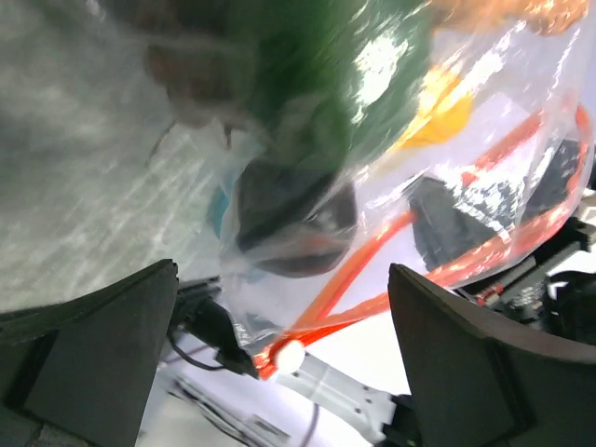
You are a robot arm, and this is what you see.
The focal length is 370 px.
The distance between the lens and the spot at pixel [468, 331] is 3.2 in.
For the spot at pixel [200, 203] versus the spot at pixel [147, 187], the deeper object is the spot at pixel [200, 203].
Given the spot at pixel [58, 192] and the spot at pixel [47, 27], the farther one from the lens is the spot at pixel [58, 192].
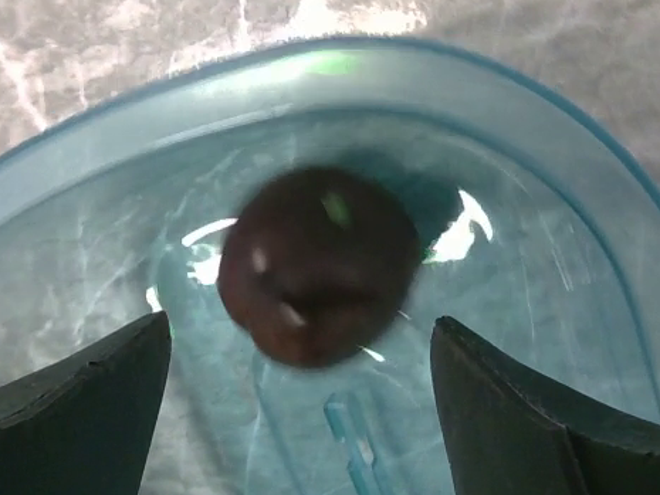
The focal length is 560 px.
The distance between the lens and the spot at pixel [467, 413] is 4.3 in.
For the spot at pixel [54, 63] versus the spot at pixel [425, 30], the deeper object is the spot at pixel [54, 63].
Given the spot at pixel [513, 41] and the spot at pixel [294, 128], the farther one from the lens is the spot at pixel [294, 128].
